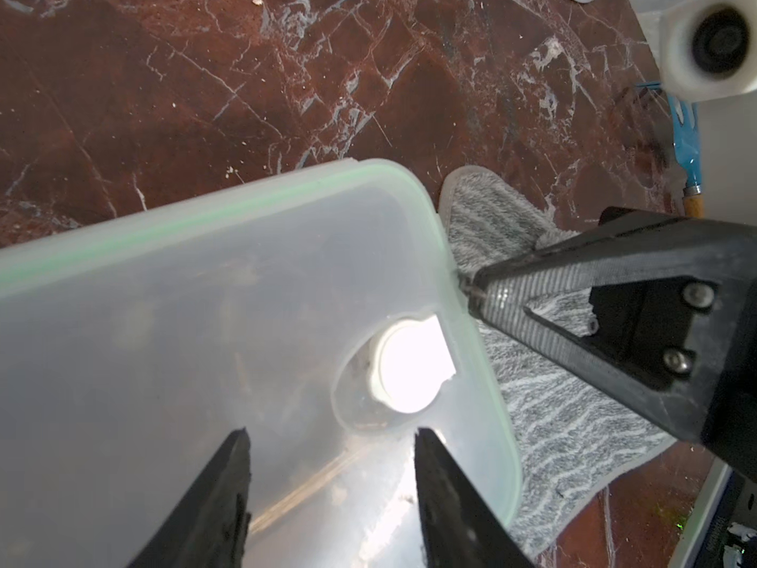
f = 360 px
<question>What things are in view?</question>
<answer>Translucent plastic container or lid, grey cloth, blue fork-like tool, black grippers</answer>
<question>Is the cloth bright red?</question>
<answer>No, the cloth is grey.</answer>
<question>Checking: how far is the lid at column 152, row 342 from my camera right now?</question>
<answer>About 158 mm</answer>
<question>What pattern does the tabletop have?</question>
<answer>It has a marble-like pattern of pale veins on reddish brown.</answer>
<question>Sideways distance, fingertips to the lid at column 152, row 342?</question>
<answer>78 mm to the left</answer>
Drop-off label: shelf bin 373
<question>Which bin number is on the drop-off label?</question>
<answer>Bin 373</answer>
